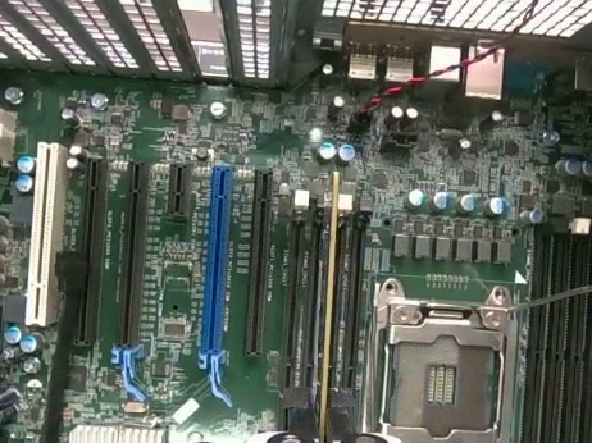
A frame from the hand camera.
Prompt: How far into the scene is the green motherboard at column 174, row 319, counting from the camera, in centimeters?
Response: About 24.8 cm from the camera.

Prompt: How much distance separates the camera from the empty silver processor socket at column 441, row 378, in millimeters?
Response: Its depth is about 252 mm.

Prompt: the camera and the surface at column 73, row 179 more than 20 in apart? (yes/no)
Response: No.

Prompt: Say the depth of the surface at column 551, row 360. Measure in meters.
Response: The camera is 0.253 m from the surface at column 551, row 360.

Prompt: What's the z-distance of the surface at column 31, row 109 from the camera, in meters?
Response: 0.250 m.

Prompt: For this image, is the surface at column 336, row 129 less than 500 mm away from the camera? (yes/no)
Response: Yes.

